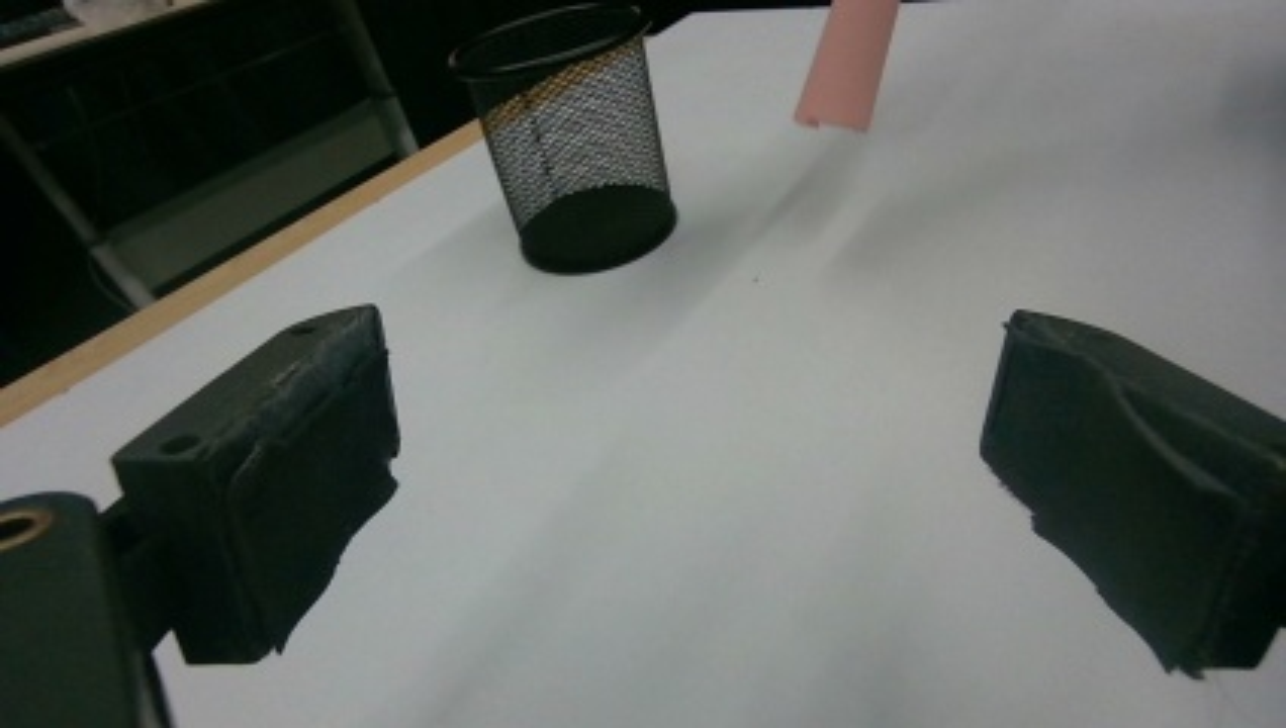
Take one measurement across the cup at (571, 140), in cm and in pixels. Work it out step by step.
Real size ≈ 7.7 cm
Edge pixels: (494, 171), (652, 109)
Size in pixels = √((652 − 494)² + (171 − 109)²) = 170 px
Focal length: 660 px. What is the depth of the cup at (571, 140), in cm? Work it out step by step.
Depth = focal length × real size ÷ size in pixels = 660 × 7.7 ÷ 170 = 29.9 cm
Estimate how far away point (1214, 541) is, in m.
0.061
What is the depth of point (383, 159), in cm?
184.7
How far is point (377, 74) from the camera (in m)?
1.683
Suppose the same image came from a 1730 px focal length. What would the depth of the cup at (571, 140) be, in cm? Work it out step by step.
Depth = focal length × real size ÷ size in pixels = 1730 × 7.7 ÷ 170 = 78.4 cm
